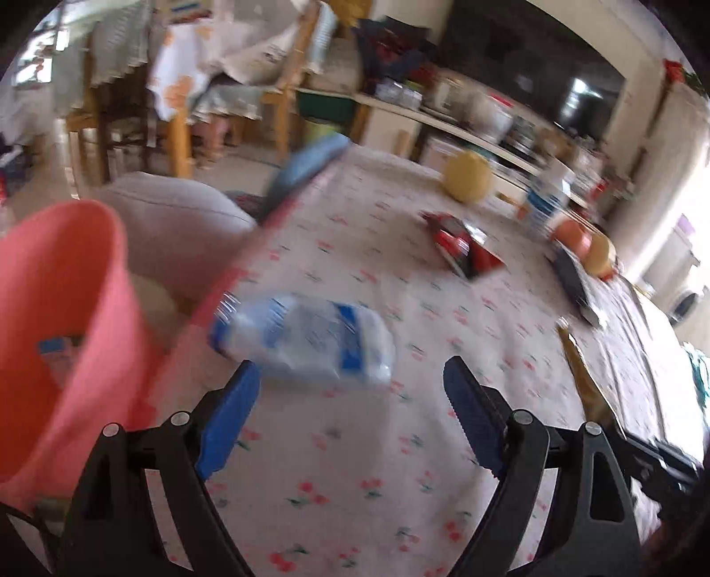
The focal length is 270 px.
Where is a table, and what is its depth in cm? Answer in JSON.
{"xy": [355, 466], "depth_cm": 11.5}
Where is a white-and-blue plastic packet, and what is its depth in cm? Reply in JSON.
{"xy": [306, 340], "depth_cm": 13.0}
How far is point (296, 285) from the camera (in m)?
0.187
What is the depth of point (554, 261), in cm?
30.9
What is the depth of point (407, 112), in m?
1.082
